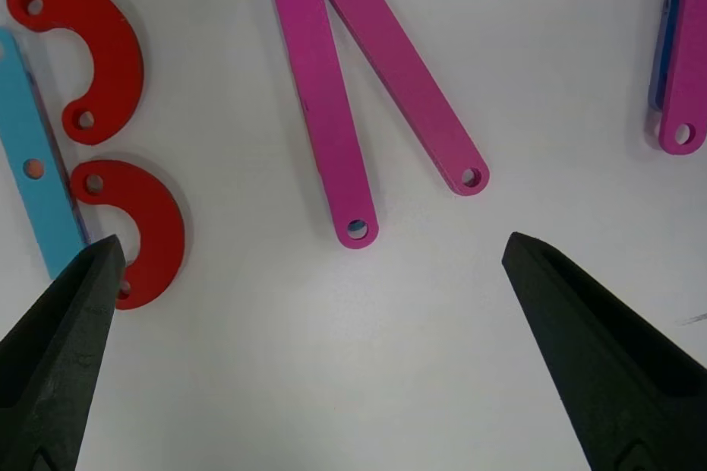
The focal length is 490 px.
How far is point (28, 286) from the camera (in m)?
0.24
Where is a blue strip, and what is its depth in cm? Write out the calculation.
Location: (27, 152)
Edge pixels: (7, 157), (52, 140)
Apparent size = sqrt((52 - 7)^2 + (157 - 140)^2) = 48 px
Physical size: about 2.2 cm
Depth = focal length * physical size / apparent size = 490 * 2.2 / 48 = 22.5 cm
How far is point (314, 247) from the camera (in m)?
0.24
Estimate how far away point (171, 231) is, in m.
0.23
